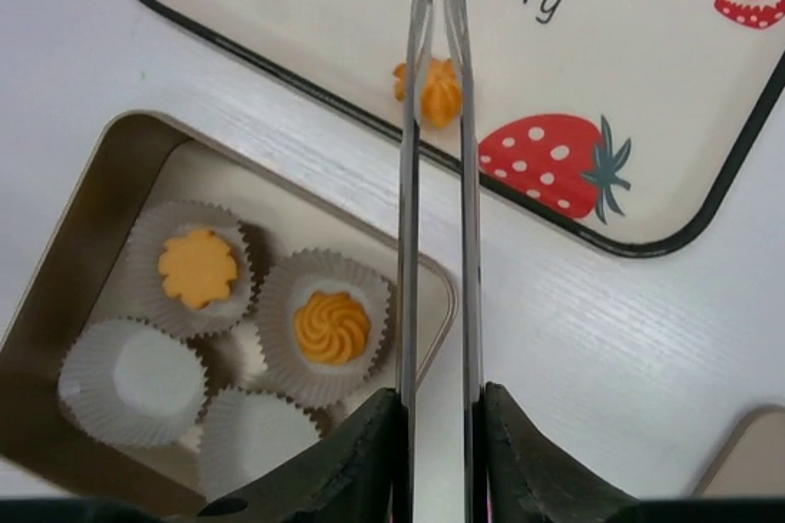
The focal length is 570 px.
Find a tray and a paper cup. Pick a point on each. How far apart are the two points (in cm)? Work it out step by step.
Tray: pixel (673, 59), depth ≈ 30.2 cm
Paper cup: pixel (132, 384), depth ≈ 31.7 cm
Offset across the image ≈ 34.8 cm
Depth offset = 31.7 − 30.2 = 1.5 cm
Straight-line distance = √(offset across the image² + depth offset²) = √(34.8² + 1.5²) = 34.8 cm
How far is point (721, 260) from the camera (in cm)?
31.2
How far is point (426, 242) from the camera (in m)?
0.31
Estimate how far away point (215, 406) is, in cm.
29.6
